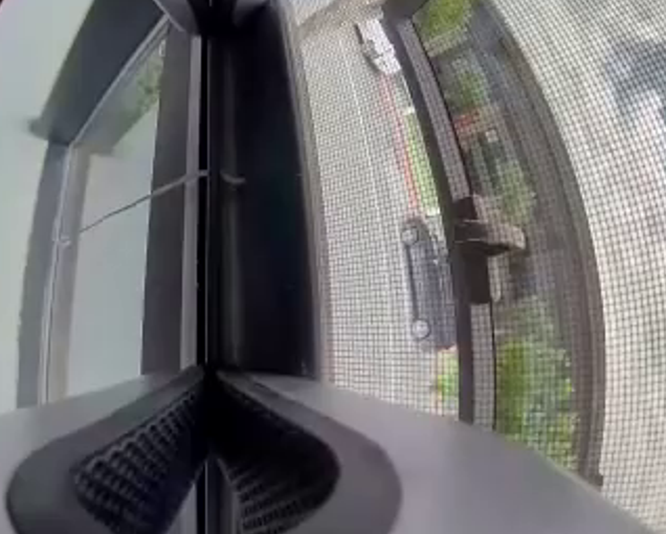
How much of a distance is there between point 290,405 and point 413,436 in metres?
0.031

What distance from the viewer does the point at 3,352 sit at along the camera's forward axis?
532 millimetres

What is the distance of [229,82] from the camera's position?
127mm

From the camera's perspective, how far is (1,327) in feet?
1.750

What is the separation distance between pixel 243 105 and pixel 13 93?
1.070 meters

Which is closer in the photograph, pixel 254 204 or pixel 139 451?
pixel 139 451

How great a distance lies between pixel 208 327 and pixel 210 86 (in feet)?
0.356

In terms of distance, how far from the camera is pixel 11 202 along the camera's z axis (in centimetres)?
55.2

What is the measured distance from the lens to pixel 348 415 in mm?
79

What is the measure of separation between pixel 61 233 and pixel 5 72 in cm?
58.8

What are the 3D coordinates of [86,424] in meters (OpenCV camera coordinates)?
(-0.051, 0.039, 0.055)

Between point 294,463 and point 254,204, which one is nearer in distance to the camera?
point 294,463

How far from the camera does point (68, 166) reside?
0.672 m

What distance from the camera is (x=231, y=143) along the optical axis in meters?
0.125

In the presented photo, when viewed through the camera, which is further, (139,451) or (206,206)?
(206,206)

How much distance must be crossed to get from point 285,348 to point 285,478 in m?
0.049

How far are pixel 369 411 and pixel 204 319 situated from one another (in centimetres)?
7.0

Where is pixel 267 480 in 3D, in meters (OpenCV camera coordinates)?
(-0.014, 0.059, 0.081)

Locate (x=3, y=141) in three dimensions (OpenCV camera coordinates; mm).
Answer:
(-905, -341, 514)

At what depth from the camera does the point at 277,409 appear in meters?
0.081

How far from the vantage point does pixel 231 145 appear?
0.410 feet
